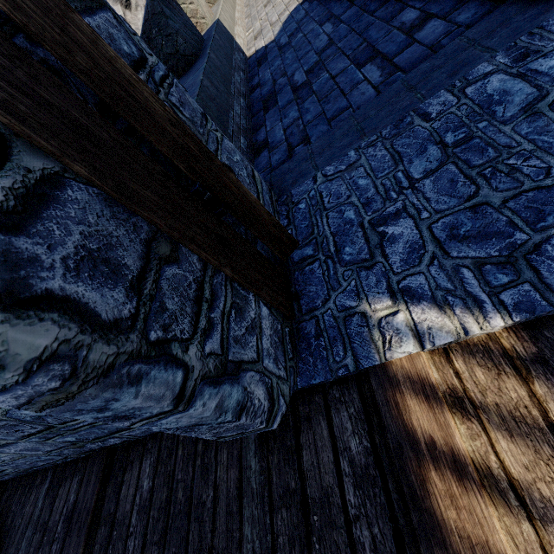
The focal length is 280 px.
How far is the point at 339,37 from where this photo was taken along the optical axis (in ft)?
13.9

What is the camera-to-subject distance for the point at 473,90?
2.11m

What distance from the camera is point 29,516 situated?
3.02 meters

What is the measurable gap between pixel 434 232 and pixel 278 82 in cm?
463

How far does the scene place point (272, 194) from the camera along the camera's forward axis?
293 centimetres

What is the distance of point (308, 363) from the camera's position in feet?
5.99

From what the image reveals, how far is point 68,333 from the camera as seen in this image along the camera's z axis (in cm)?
81

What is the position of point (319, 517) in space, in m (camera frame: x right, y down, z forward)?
(0.22, 1.22, 1.41)

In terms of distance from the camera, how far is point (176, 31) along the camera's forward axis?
455cm

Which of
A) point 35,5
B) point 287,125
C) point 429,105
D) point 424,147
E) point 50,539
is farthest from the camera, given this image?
point 287,125

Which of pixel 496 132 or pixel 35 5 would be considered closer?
pixel 35 5

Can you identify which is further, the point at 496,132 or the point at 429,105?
the point at 429,105

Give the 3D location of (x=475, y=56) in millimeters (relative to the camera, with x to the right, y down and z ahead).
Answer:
(1618, -1794, 2256)

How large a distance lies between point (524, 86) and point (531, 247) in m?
1.28

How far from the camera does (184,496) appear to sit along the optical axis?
1.95 meters

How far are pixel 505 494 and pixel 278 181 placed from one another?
3.00m

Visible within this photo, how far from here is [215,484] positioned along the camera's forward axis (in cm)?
185

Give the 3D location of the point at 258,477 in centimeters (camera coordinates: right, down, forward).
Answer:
(-11, 123, 170)

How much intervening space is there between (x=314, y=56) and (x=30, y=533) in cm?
713

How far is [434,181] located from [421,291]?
849mm

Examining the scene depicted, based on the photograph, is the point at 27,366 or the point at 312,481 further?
the point at 312,481

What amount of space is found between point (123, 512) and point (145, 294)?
7.48ft

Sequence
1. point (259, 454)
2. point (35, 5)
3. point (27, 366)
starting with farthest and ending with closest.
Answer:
point (259, 454) > point (35, 5) > point (27, 366)
